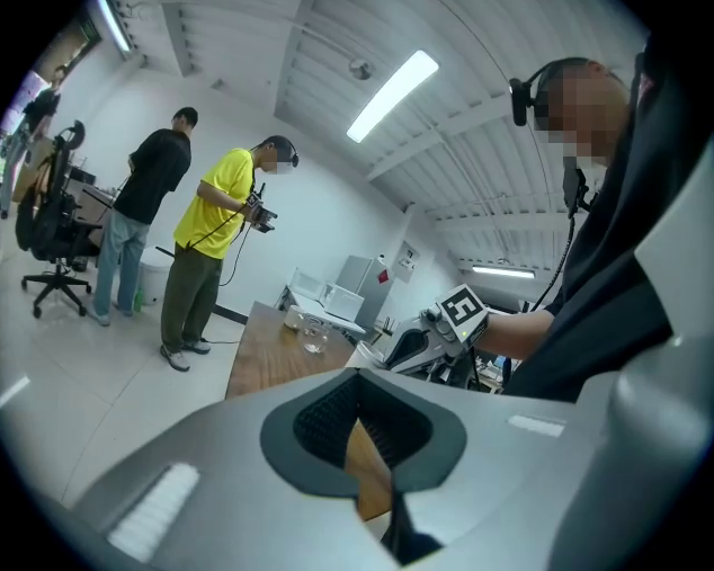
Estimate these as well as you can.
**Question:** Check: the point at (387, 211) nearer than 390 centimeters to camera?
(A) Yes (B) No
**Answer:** A

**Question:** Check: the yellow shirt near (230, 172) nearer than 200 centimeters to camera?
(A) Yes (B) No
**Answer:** A

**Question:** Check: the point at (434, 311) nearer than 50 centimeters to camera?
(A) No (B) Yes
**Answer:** B

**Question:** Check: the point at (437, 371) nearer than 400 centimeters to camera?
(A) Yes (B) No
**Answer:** A

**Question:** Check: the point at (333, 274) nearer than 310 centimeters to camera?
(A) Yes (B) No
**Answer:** A

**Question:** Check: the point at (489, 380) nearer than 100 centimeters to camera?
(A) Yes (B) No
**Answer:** B

